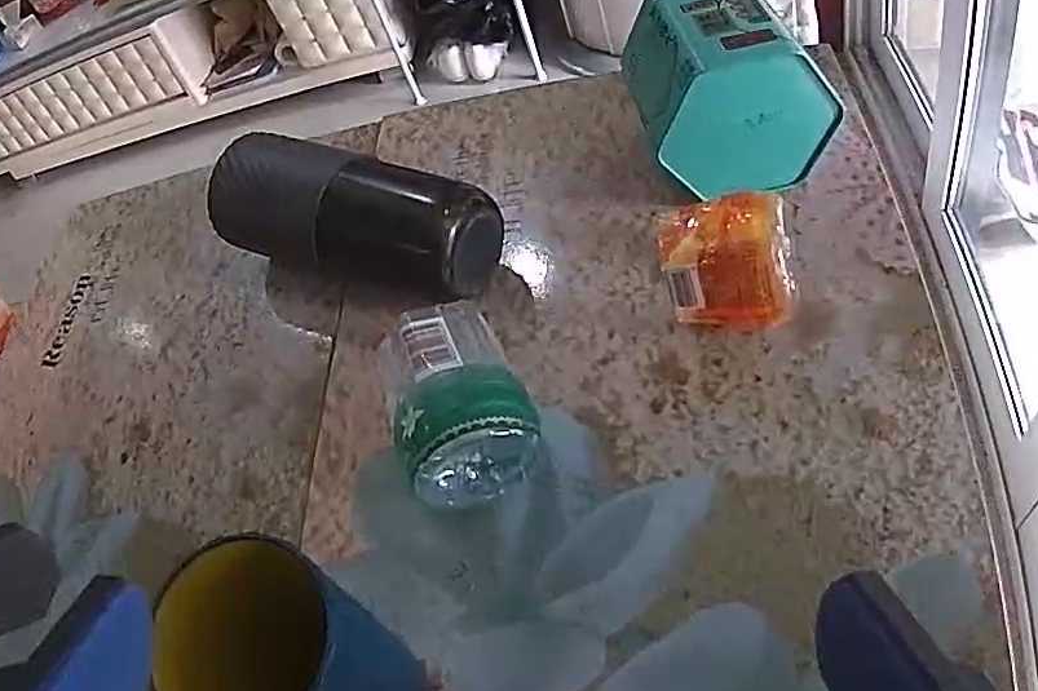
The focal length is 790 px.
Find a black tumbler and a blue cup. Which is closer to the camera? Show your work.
Black tumbler: at (292, 200), depth ≈ 42.8 cm
Blue cup: at (264, 656), depth ≈ 29.0 cm
Compare the depths: 29.0 < 42.8
Closer to the camera: blue cup
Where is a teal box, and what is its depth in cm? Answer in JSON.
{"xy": [738, 114], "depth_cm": 37.7}
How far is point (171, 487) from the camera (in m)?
0.427
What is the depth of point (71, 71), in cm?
208.5
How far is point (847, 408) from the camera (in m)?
0.339
